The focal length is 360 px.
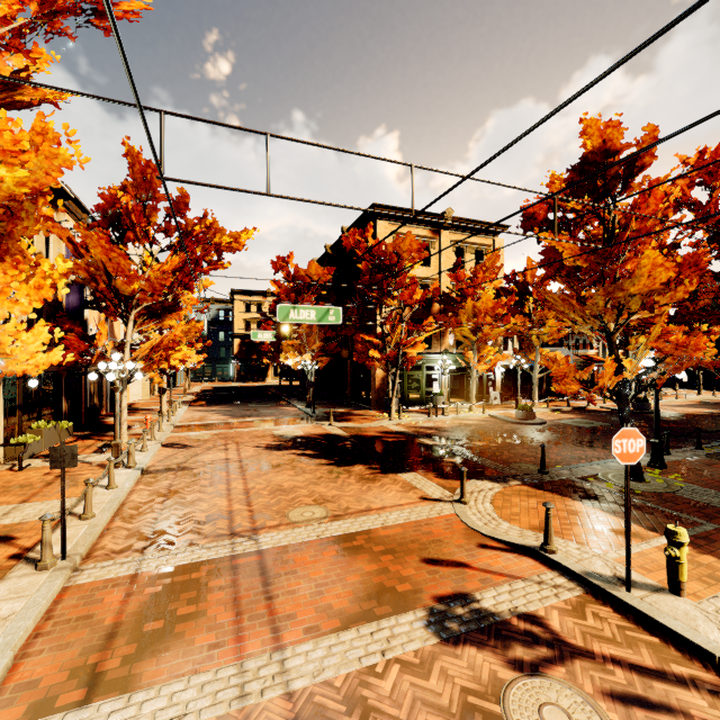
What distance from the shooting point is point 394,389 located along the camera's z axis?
842 inches

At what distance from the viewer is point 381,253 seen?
20375 mm

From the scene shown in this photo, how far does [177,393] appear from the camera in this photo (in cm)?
3894

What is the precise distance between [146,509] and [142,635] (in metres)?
4.66

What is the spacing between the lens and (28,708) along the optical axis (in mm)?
3715

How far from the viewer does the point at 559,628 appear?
4.79 m

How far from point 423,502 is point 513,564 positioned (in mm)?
2976

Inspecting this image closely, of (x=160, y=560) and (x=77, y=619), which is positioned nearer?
(x=77, y=619)

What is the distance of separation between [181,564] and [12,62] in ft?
29.0

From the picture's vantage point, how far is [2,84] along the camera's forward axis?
17.3 ft

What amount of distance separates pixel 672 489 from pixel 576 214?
8.86 metres

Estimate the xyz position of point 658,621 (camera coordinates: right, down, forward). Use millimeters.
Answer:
(3902, 3417, 4703)

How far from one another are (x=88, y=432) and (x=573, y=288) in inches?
841

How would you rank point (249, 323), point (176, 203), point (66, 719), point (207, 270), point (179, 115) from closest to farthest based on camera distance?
point (179, 115) < point (66, 719) < point (176, 203) < point (207, 270) < point (249, 323)

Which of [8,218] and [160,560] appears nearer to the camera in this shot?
[8,218]

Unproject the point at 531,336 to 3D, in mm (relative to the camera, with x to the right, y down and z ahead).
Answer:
(13046, -1754, 27375)

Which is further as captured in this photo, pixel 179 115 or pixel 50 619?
pixel 50 619

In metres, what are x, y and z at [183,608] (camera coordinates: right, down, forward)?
(-2.55, 3.59, 5.21)

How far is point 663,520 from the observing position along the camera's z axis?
7.69 metres

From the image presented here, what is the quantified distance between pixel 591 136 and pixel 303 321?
32.5 ft

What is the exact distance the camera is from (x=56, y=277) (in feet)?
18.9

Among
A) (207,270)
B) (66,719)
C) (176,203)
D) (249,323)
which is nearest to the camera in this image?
(66,719)

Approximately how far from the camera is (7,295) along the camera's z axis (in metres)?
4.07
